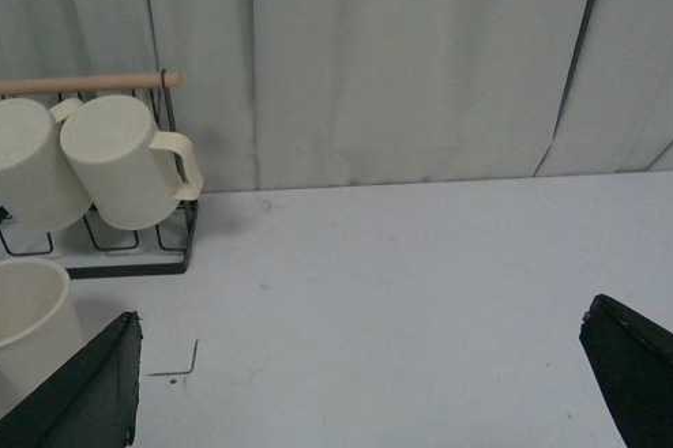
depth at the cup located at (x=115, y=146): 422 millimetres.
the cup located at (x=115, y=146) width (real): 84 millimetres.
